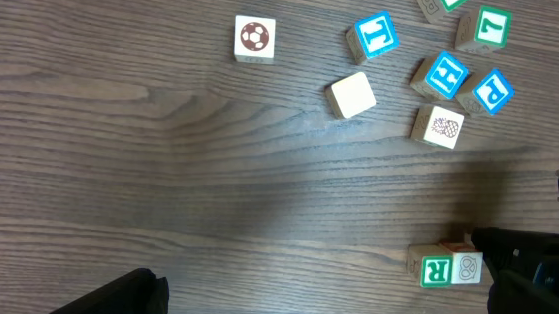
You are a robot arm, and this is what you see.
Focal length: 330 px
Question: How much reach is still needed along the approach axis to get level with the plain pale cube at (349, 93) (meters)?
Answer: 0.195 meters

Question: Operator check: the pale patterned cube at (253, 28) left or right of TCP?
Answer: left

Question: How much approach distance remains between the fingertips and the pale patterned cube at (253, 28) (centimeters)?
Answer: 20.0 centimeters

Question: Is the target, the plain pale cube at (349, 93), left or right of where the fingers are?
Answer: right

